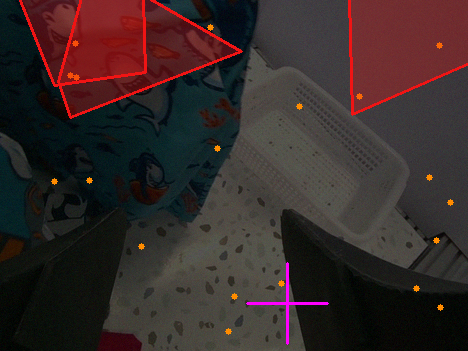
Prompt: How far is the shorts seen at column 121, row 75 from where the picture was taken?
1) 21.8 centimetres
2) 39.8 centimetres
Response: 1

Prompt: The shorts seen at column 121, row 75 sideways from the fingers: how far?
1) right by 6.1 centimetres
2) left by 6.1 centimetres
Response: 2

